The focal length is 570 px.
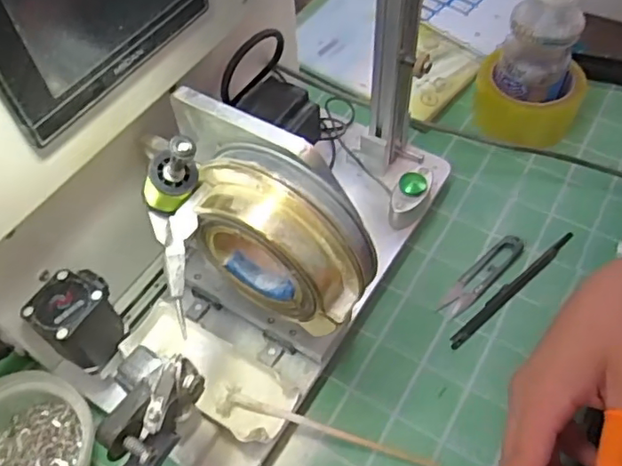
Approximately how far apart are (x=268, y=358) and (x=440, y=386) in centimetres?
13.4

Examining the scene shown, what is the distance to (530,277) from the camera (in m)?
0.49

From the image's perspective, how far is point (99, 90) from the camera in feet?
1.01

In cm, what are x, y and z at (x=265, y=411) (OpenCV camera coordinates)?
(-3.3, 12.7, 41.0)

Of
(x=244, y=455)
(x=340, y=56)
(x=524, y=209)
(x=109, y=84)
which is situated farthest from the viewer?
(x=340, y=56)

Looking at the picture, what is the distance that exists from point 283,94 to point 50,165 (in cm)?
20.2

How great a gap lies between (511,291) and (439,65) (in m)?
0.27

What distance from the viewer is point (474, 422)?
1.400 feet

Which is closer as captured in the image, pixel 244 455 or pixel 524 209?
pixel 244 455

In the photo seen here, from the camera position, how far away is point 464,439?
419mm

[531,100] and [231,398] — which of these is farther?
[531,100]

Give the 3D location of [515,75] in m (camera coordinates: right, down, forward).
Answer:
(0.190, -0.147, 0.534)

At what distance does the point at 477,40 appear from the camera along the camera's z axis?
64.3 cm

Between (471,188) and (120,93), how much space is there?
342mm

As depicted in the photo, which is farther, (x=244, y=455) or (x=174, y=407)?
(x=244, y=455)

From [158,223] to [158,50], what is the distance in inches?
3.98

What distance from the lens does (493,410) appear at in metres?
0.43

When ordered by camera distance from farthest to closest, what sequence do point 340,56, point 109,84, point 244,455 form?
point 340,56 → point 244,455 → point 109,84

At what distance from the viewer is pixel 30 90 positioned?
0.887 feet

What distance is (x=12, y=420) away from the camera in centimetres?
42.0

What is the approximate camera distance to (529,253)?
0.50 meters

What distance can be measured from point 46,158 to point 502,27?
530 millimetres

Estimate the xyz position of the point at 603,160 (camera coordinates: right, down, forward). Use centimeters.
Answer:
(28.6, -7.1, 56.1)
